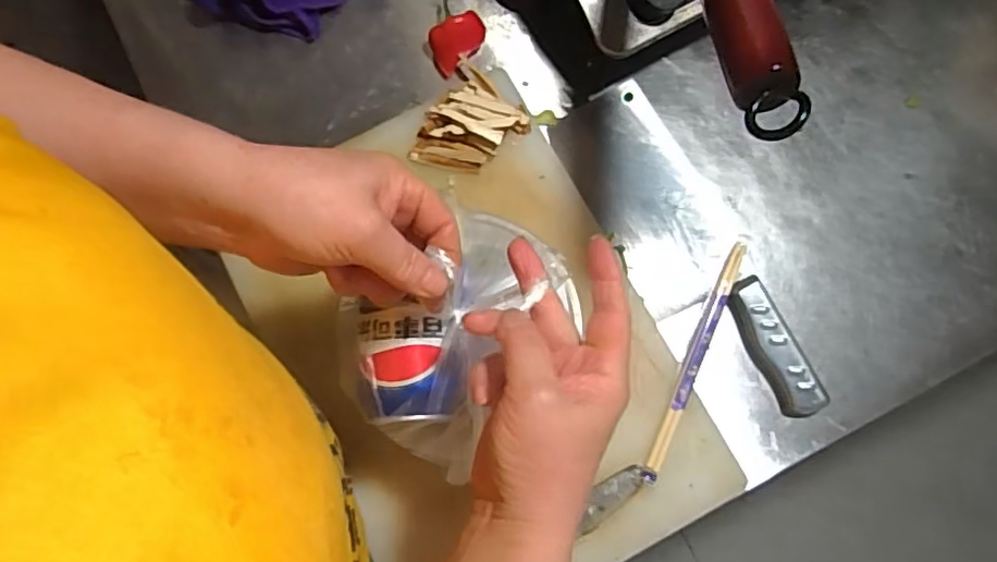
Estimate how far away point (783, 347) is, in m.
0.489
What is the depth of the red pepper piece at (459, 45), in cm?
55.3
